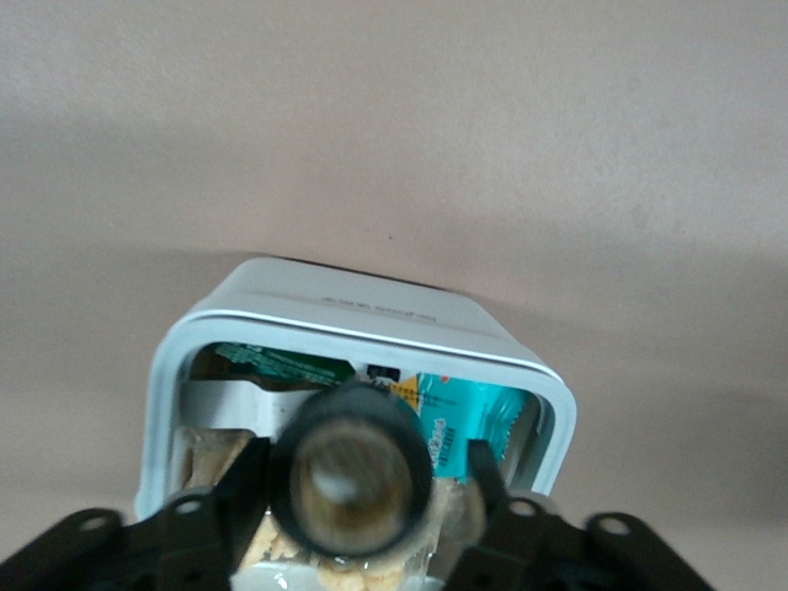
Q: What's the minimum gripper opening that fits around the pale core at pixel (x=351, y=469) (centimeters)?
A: 5.0 centimeters.
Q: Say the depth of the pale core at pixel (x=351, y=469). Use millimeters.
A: 145 millimeters.
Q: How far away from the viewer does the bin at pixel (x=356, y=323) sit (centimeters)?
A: 16.9 centimeters.
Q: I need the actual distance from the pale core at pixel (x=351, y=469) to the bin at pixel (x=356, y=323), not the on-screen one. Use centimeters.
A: 5.0 centimeters.
